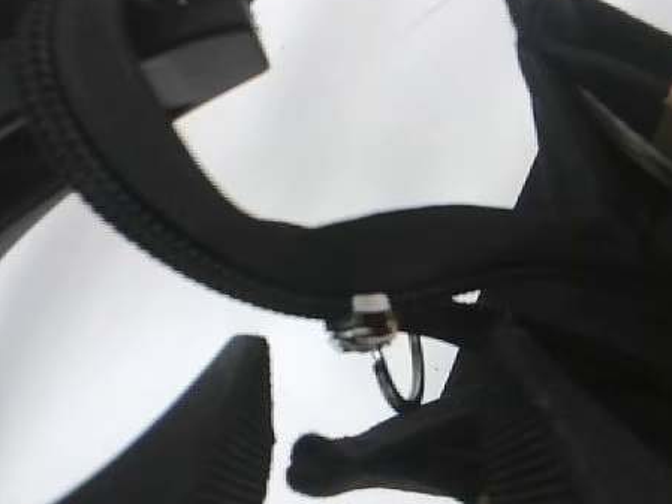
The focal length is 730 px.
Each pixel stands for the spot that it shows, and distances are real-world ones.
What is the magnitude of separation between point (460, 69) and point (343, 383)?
146mm

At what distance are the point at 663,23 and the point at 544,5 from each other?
0.193 m

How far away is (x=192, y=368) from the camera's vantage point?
1.163ft

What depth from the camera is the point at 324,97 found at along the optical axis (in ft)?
1.104

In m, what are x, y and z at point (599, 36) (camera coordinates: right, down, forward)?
(0.044, -0.036, 0.121)

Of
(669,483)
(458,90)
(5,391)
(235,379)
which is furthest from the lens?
(5,391)

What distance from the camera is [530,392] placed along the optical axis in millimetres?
94

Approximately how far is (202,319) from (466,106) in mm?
158

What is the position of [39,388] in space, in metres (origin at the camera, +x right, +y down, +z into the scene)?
(-0.150, 0.069, 0.389)

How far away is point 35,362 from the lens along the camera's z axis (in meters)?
0.391

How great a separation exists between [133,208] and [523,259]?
5.8 cm

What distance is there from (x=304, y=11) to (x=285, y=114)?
0.161 ft

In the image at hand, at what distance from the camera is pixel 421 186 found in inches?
12.41

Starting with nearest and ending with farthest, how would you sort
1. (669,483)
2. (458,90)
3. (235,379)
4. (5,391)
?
1. (669,483)
2. (235,379)
3. (458,90)
4. (5,391)

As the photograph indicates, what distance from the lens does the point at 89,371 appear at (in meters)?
0.377

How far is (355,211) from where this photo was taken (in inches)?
12.87

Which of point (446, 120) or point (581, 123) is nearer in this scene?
point (581, 123)

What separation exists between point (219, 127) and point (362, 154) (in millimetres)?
77

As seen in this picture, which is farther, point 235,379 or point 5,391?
point 5,391

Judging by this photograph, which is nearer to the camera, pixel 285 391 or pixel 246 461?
pixel 246 461

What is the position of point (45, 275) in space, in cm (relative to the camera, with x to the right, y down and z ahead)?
(-14.9, 1.2, 39.2)

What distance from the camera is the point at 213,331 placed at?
352mm

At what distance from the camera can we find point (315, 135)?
337 mm
